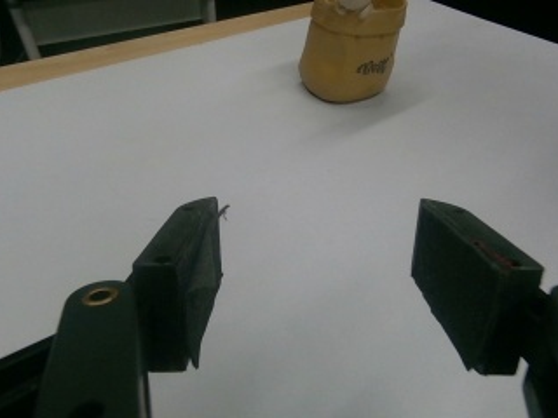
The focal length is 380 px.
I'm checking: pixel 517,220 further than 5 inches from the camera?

Yes

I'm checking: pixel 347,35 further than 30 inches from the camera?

No

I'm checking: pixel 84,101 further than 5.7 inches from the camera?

Yes

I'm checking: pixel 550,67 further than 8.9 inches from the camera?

Yes

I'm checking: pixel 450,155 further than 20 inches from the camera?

No

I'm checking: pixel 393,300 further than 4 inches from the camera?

Yes

